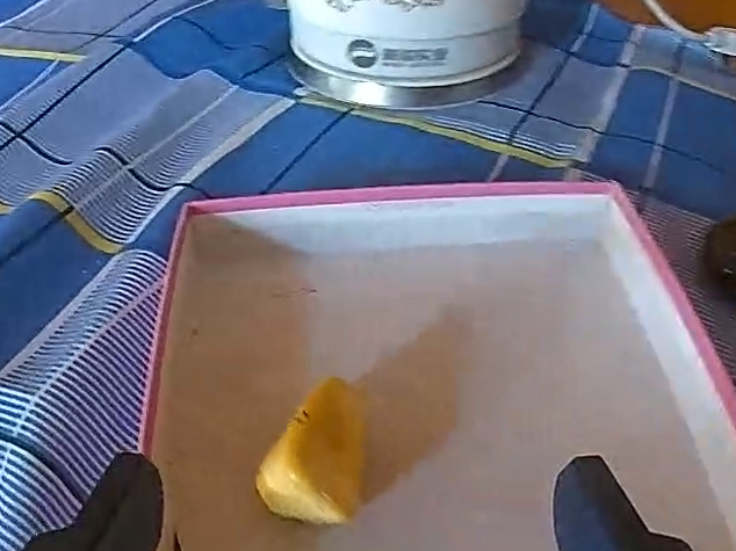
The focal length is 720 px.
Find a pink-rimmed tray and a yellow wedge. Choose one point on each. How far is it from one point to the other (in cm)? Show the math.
Pink-rimmed tray: at (664, 280), depth ~ 25.1 cm
Yellow wedge: at (316, 454), depth ~ 19.3 cm
Offset across the image ~ 13.6 cm
Depth offset = 25.1 - 19.3 = 5.8 cm
Distance = sqrt(offset across the image**2 + depth offset**2) = sqrt(13.6**2 + 5.8**2) = 14.8 cm
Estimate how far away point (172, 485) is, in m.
0.221
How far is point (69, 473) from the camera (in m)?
0.214
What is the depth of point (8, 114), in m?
0.382
